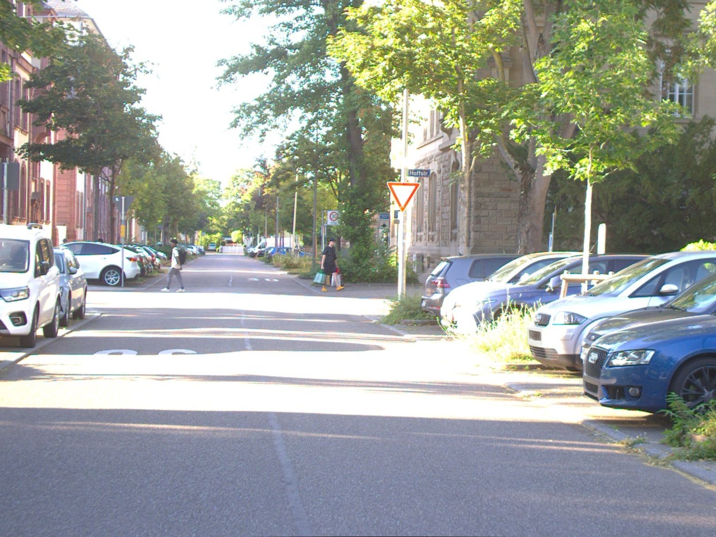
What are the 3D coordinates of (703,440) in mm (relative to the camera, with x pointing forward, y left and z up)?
(11937, -2692, -1334)

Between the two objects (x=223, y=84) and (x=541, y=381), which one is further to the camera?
(x=223, y=84)

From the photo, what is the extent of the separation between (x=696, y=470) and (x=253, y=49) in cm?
5344

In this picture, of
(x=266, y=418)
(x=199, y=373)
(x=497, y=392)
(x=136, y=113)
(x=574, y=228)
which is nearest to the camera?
(x=266, y=418)

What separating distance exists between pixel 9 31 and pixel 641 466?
10.5 meters

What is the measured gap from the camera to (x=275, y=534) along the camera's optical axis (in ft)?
27.1

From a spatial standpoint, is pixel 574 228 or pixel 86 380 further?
pixel 574 228

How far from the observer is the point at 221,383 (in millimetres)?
17127

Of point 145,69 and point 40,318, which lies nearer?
point 40,318

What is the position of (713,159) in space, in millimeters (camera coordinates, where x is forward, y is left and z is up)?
(51979, -12080, 3698)

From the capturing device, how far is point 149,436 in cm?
1250

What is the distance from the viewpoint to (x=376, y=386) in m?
17.2

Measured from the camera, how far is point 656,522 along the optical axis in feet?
29.6

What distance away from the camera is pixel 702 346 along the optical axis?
1323cm

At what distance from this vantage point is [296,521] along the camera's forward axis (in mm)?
8706

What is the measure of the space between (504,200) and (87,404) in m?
48.5

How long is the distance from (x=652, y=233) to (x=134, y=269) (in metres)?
18.4

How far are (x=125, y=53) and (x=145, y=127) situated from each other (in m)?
3.94

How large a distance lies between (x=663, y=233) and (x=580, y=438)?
143 feet

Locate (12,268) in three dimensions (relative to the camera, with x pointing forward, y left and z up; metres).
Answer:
(22.90, 5.14, -0.01)

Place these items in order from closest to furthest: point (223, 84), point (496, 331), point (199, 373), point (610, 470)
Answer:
point (610, 470) → point (199, 373) → point (496, 331) → point (223, 84)

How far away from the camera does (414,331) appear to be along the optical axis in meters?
28.9

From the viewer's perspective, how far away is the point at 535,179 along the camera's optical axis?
51.3 meters
